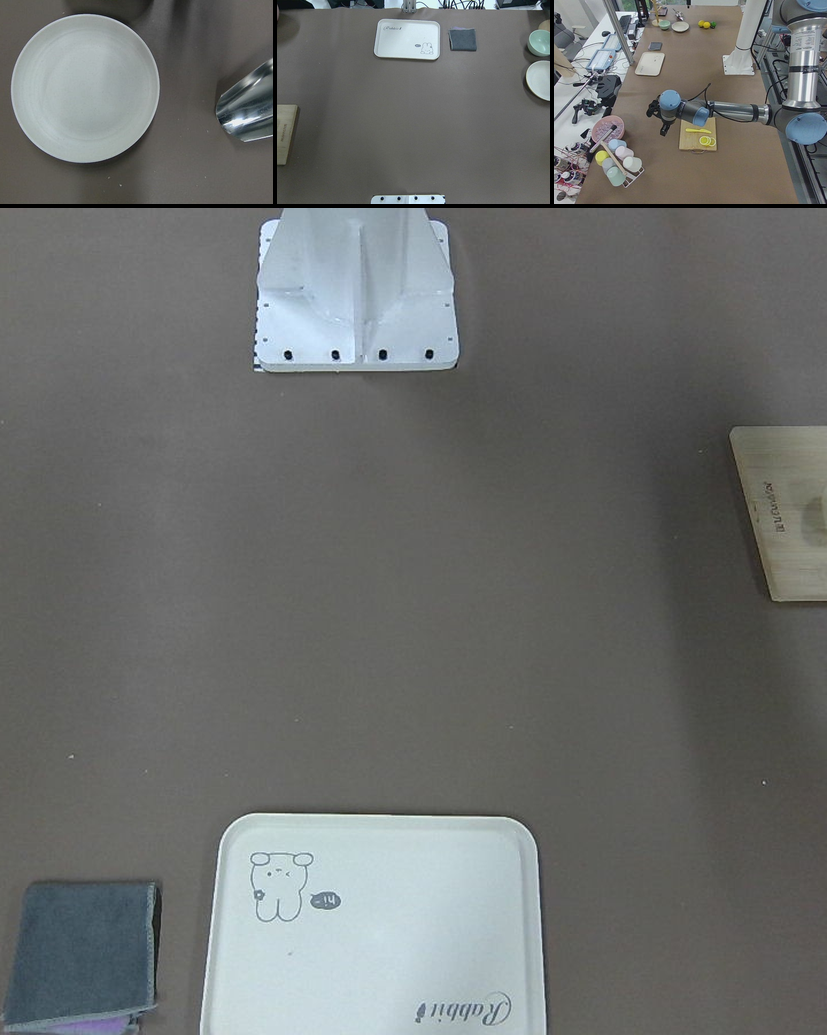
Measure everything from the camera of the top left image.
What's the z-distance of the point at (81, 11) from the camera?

34.8 centimetres.

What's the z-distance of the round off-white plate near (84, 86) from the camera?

34.1 centimetres.

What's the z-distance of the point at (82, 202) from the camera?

34.0 centimetres.

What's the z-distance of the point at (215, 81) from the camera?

33.2 centimetres.

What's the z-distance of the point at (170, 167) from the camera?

33.3 centimetres.

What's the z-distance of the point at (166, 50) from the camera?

33.8 centimetres.

